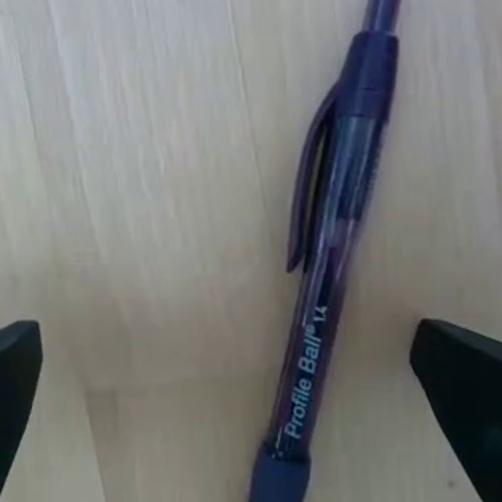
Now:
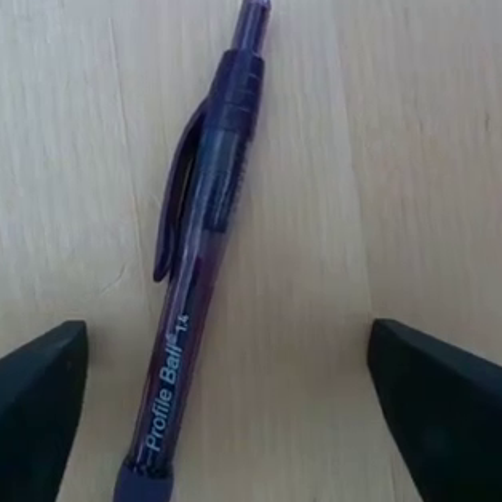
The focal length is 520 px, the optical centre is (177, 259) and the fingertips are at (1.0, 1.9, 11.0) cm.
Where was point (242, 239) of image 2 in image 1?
[377, 227]
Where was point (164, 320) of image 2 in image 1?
[300, 311]
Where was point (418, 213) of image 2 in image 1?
out of view
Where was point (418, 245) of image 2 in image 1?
out of view
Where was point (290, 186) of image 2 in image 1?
[425, 169]
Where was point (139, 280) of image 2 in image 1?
[270, 272]
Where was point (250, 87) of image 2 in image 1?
[384, 69]
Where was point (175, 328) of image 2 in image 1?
[312, 319]
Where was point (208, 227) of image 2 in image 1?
[342, 216]
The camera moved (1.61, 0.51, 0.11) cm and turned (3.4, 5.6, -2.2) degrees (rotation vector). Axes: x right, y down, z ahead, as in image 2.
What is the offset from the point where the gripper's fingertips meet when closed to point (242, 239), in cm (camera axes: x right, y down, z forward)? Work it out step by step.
In image 1: (377, 227)
Lens distortion: small
Without the rotation = (377, 227) rotated by (-3.4, -5.6, 2.2) degrees = (321, 265)
Shift in x = 321 − 242 = 79 px
Pixels from centre = 321 − 177 = 144 px
Depth = (focal length × move right − pixels from centre × move ahead) ÷ shift = (520 × 1.61 − 144 × 0.11) ÷ 79 = (837.2 − 15.84) ÷ 79 = 821.36 ÷ 79 = 10.4 cm
Right of the camera = (x − centre x) × depth ÷ focal length = (242 − 177) × 10.4 ÷ 520 = 1.3 cm
Down from the camera = (y − centre y) × depth ÷ focal length = (239 − 259) × 10.4 ÷ 520 = -0.4 cm
From the fingertips = (right, down, depth) − fingertips = (1.3, -0.4, 10.4) − (1.0, 1.9, 11.0) = (0.3, -2.3, -0.6) cm
Between the fingers? no
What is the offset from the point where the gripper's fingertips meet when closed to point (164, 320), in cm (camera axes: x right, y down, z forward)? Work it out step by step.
In image 1: (300, 311)
Lens distortion: small
Without the rotation = (300, 311) rotated by (-3.4, -5.6, 2.2) degrees = (245, 345)
Shift in x = 245 − 164 = 81 px
Pixels from centre = 245 − 177 = 68 px
Depth = (focal length × move right − pixels from centre × move ahead) ÷ shift = (520 × 1.61 − 68 × 0.11) ÷ 81 = (837.2 − 7.48) ÷ 81 = 829.72 ÷ 81 = 10.2 cm
Right of the camera = (x − centre x) × depth ÷ focal length = (164 − 177) × 10.2 ÷ 520 = -0.3 cm
Down from the camera = (y − centre y) × depth ÷ focal length = (320 − 259) × 10.2 ÷ 520 = 1.2 cm
From the fingertips = (right, down, depth) − fingertips = (-0.3, 1.2, 10.2) − (1.0, 1.9, 11.0) = (-1.3, -0.7, -0.8) cm
Between the fingers? yes
